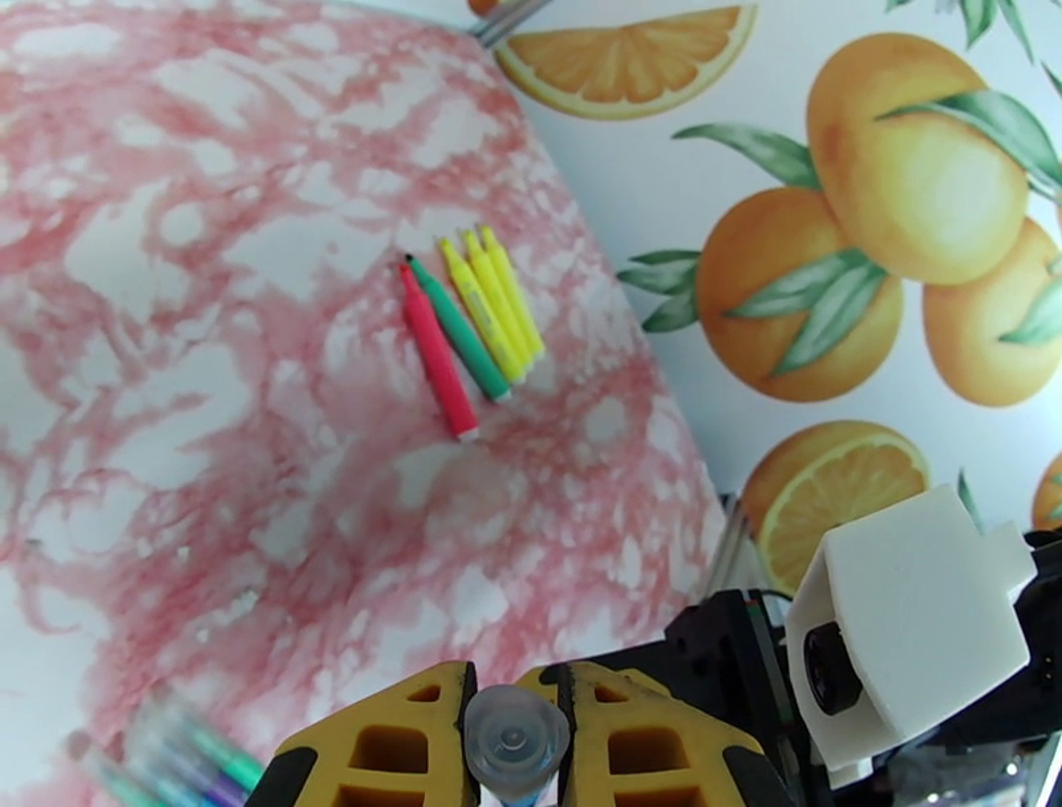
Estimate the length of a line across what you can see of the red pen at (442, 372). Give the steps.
True size ≈ 12.3 cm
Edge pixels: (401, 266), (468, 440)
Size in the image = sqrt((468 - 401)^2 + (440 - 266)^2) = 186 px
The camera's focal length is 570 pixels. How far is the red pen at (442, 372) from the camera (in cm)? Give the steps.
Depth = focal length * true size / size in the image = 570 * 12.3 / 186 = 37.7 cm
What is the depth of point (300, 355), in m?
0.289
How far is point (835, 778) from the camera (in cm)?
12.3
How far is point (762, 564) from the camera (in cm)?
75.1
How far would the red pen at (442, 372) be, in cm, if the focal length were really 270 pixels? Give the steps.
Depth = focal length * true size / size in the image = 270 * 12.3 / 186 = 17.9 cm
